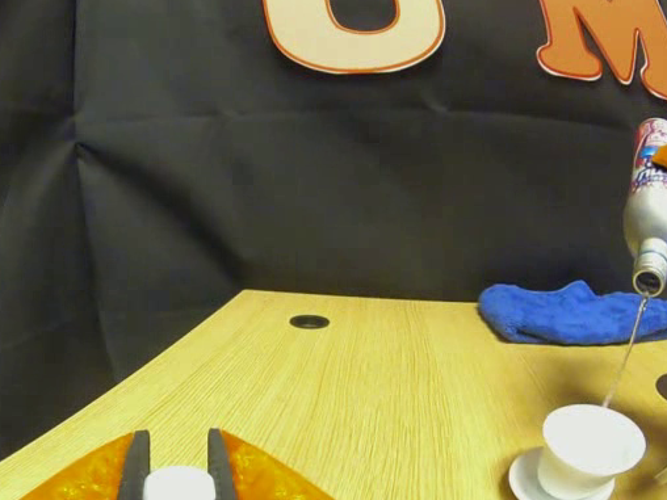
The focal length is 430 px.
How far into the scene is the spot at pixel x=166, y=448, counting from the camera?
Close to 25.4 centimetres.

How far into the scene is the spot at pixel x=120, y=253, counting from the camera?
Close to 67.1 centimetres.

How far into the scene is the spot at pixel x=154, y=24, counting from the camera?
Close to 59.5 centimetres.

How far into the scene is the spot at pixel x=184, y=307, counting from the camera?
Close to 71.6 centimetres.

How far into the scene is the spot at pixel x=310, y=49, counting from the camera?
Close to 61.3 centimetres.

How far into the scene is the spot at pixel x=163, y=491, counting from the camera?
Close to 9.4 centimetres.

